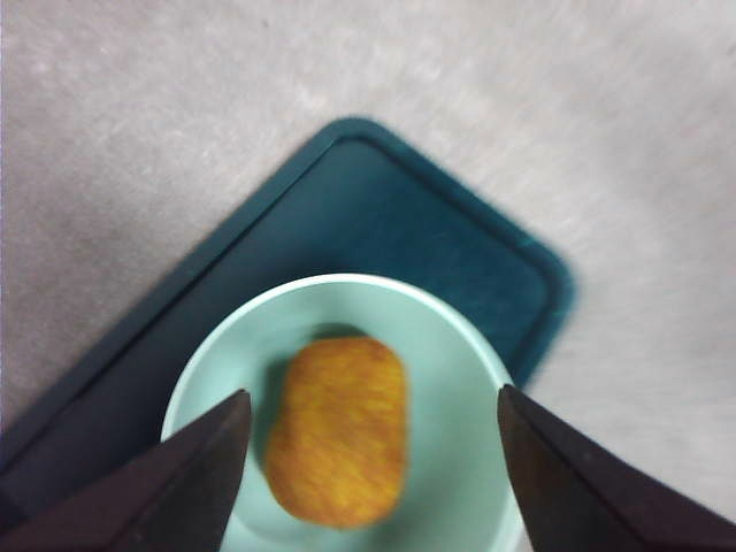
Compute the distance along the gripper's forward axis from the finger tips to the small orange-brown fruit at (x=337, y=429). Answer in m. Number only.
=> 0.053
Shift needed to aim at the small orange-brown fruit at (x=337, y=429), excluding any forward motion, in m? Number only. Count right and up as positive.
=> -0.015, -0.047
